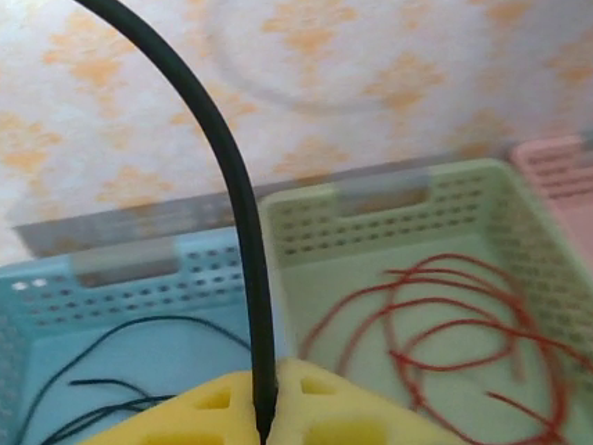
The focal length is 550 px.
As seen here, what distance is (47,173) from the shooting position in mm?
399

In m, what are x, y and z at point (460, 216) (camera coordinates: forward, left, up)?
(0.489, -0.144, 0.005)

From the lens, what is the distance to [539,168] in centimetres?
48.2

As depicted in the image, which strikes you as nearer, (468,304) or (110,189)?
(110,189)

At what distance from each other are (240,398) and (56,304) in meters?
0.389

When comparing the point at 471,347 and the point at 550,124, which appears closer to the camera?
the point at 471,347

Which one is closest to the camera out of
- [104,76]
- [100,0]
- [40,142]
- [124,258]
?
[100,0]

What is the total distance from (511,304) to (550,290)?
0.130 ft

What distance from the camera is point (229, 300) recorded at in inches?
18.04

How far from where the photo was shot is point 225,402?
80 mm

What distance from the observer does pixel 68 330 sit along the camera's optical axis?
0.445 meters

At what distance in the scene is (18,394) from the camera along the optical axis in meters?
0.403

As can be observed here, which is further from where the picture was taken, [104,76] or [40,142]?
[40,142]

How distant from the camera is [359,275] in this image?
481 millimetres

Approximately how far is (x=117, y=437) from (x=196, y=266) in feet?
1.189

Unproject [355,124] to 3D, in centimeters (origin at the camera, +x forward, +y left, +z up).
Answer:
(42.4, -4.5, 7.7)

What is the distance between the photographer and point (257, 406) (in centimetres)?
7.7

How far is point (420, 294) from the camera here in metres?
0.467

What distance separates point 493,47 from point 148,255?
298 millimetres

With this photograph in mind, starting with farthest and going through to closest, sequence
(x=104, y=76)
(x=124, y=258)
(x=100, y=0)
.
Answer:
(x=124, y=258) > (x=104, y=76) > (x=100, y=0)

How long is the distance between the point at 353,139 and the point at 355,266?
11.7 cm

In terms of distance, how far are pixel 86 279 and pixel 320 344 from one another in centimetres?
18.9

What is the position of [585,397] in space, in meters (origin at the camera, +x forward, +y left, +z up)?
(0.395, -0.200, -0.121)
